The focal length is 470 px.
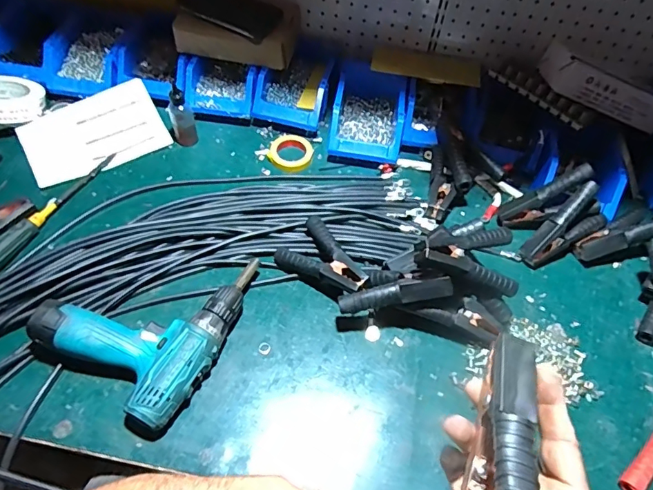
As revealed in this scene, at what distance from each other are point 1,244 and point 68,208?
0.338 ft

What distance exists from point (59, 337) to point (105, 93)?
453 millimetres

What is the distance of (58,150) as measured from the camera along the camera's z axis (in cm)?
75.5

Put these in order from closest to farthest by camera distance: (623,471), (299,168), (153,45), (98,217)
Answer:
1. (623,471)
2. (98,217)
3. (299,168)
4. (153,45)

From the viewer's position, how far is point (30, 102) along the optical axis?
2.538 ft

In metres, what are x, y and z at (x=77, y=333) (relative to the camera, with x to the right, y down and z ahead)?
(-0.278, 0.099, 0.528)

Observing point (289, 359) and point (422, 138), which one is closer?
point (289, 359)

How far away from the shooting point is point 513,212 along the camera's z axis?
2.328 ft

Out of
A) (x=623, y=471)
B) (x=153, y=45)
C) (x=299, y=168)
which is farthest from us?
(x=153, y=45)

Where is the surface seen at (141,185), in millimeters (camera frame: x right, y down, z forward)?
(-287, -92, 734)

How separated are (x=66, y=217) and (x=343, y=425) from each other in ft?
1.598

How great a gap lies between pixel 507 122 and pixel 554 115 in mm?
83

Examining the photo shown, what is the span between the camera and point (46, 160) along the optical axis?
2.446ft

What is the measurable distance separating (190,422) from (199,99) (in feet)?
1.720

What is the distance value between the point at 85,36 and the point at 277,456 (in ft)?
2.560

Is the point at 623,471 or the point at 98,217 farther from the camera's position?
the point at 98,217

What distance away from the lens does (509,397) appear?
1.019ft

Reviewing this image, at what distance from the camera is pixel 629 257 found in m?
0.677

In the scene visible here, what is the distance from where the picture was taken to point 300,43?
87.6 centimetres

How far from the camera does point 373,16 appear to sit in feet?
2.678

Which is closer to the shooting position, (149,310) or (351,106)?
(149,310)

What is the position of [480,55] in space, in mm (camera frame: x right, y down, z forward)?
(271, -334, 834)

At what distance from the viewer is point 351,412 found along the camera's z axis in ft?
1.808
